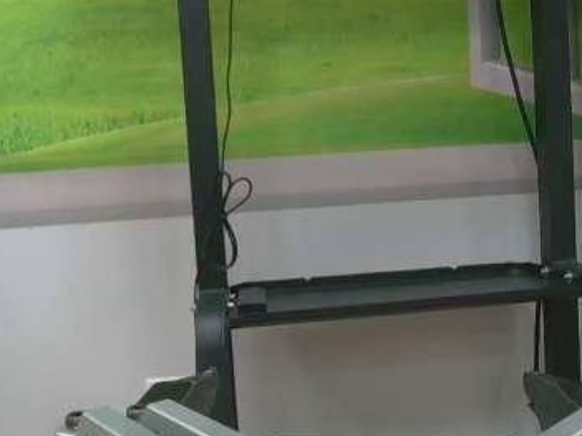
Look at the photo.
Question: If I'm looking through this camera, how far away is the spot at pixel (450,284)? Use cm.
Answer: Approximately 85.2 centimeters.

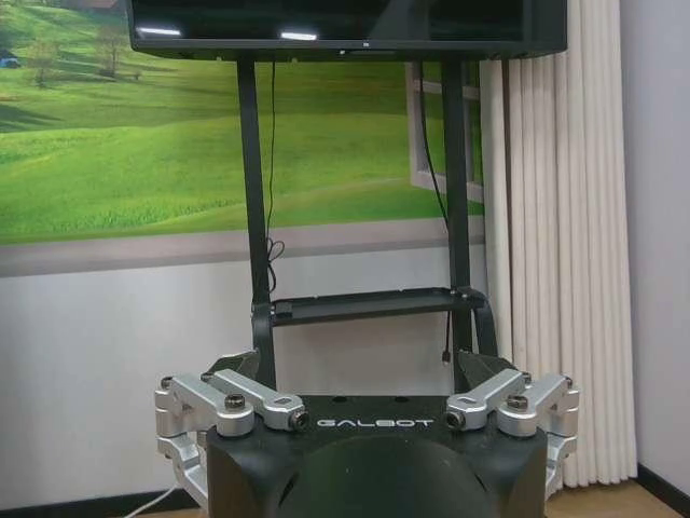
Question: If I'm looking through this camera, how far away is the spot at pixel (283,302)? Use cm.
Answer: Approximately 106.0 centimeters.

